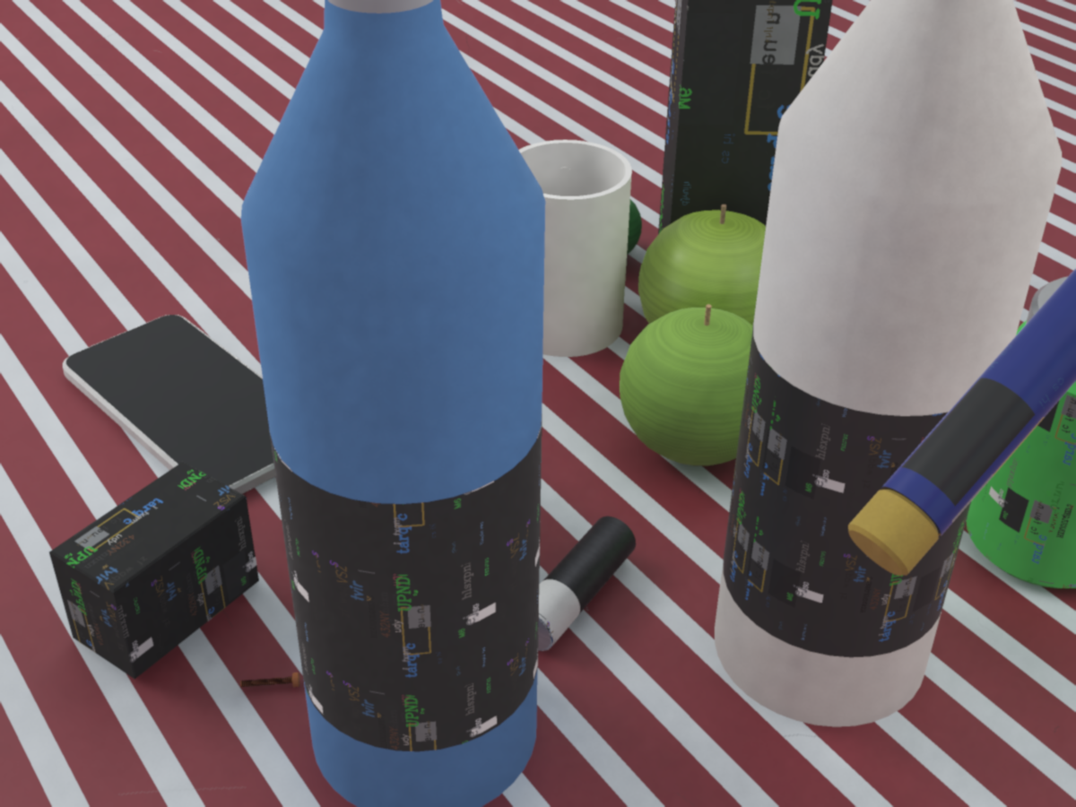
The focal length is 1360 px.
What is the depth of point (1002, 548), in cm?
59.7
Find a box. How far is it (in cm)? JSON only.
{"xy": [156, 568], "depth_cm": 53.8}
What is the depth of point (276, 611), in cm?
58.5
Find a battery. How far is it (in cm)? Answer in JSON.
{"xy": [581, 577], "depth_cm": 57.6}
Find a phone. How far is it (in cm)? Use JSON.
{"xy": [181, 399], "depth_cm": 69.1}
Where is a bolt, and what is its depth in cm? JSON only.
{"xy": [270, 681], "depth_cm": 54.9}
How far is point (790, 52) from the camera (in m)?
0.692
